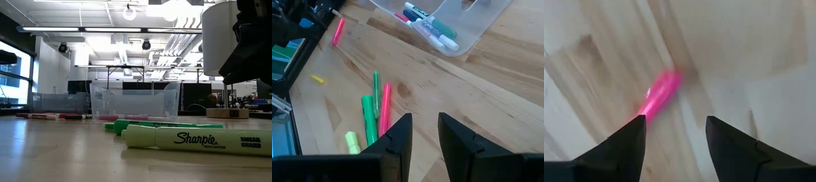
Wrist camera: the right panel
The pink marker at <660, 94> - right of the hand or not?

nope

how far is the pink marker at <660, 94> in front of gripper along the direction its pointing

3.3 cm from the fingertips.

